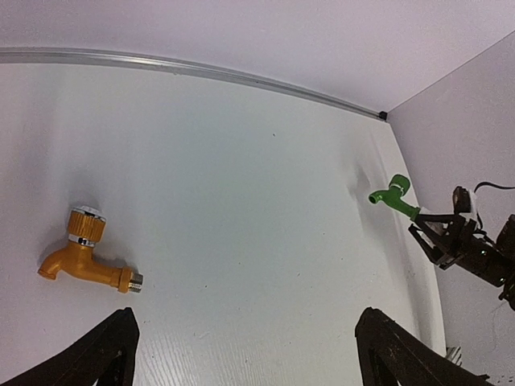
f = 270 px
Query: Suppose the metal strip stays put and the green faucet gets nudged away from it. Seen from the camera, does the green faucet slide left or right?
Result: Right
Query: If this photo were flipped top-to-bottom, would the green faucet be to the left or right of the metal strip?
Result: Right
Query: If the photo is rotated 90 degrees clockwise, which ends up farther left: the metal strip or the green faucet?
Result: The green faucet
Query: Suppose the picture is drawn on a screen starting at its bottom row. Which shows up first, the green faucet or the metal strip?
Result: The green faucet
